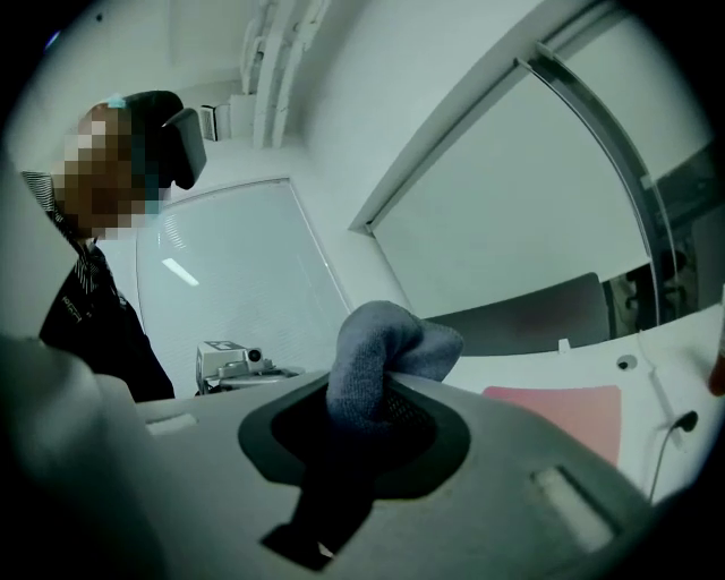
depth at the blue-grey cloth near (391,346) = 4 in
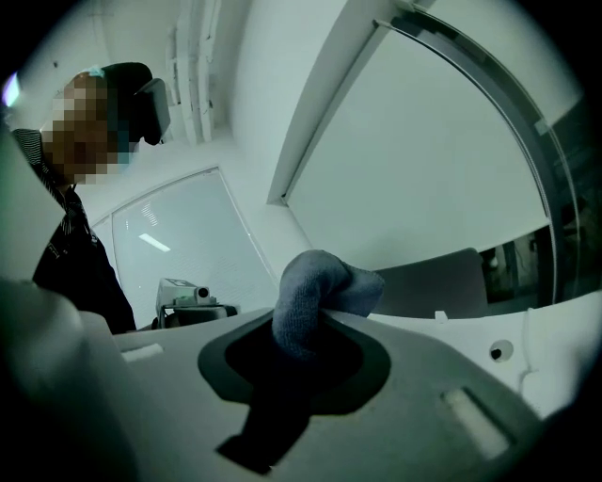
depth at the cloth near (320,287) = 4 in
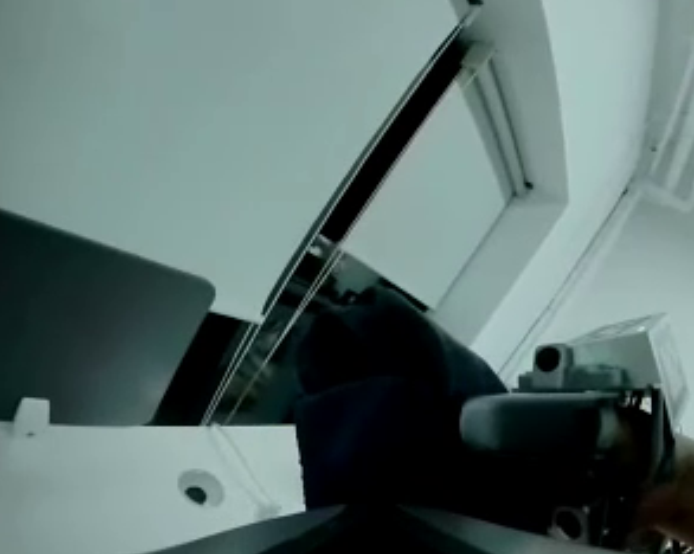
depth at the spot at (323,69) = 23 in
